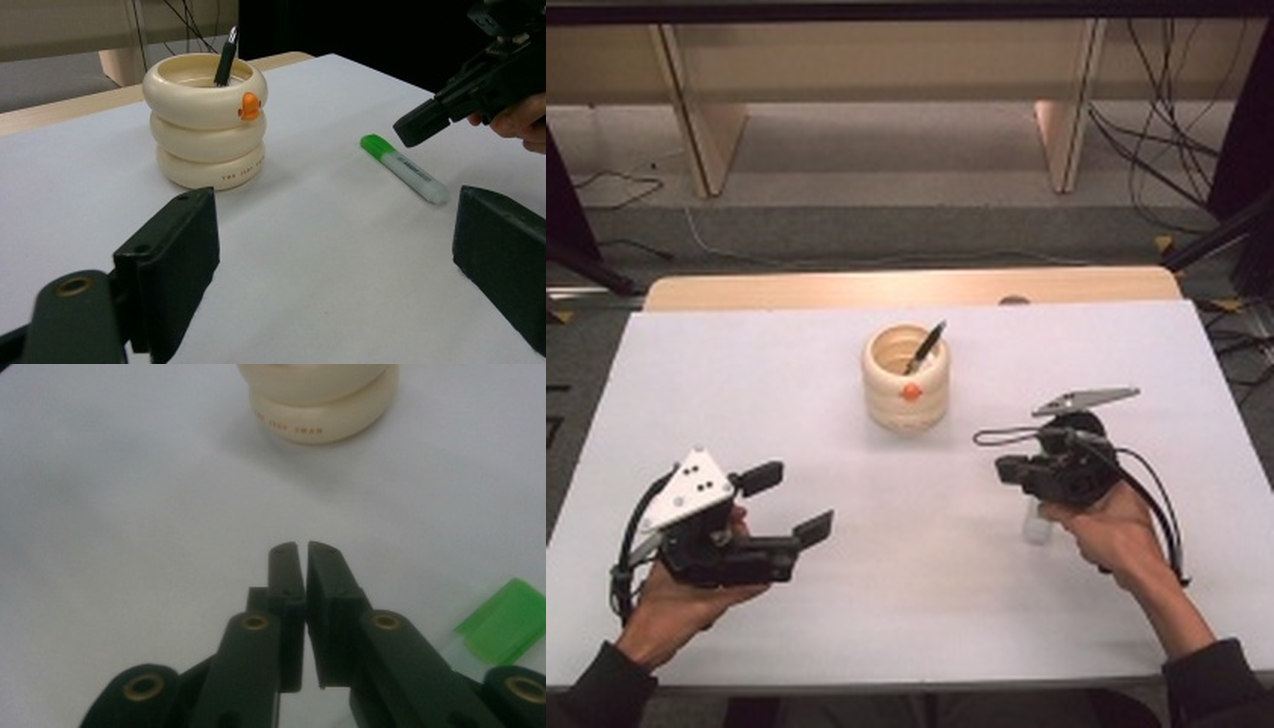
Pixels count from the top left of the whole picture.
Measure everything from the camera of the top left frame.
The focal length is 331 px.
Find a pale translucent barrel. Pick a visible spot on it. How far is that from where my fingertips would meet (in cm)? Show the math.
Where the fingertips would meet: at (339, 204), depth ≈ 11.4 cm
Pale translucent barrel: at (404, 167), depth ≈ 35.2 cm
Forward = object depth - fingertip depth = 35.2 - 11.4 = 23.8 cm
Right of the fingertips ≈ 9.0 cm
Down from the fingertips ≈ -2.3 cm
Distance = √(forward² + right² + down²) = √(23.8² + 9.0² + (-2.3)²) = 25.5 cm
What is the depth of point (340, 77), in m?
0.57
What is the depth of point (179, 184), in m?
0.30
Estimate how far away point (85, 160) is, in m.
0.32
